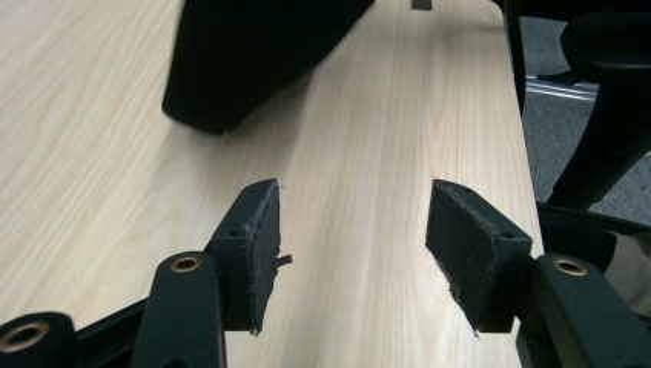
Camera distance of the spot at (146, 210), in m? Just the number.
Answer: 0.217
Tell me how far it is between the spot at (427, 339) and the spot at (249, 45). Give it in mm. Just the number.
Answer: 189
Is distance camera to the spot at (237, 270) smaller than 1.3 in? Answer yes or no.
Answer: No
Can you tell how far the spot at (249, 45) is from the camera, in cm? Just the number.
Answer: 18.6
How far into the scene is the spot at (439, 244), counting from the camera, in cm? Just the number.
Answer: 9.6
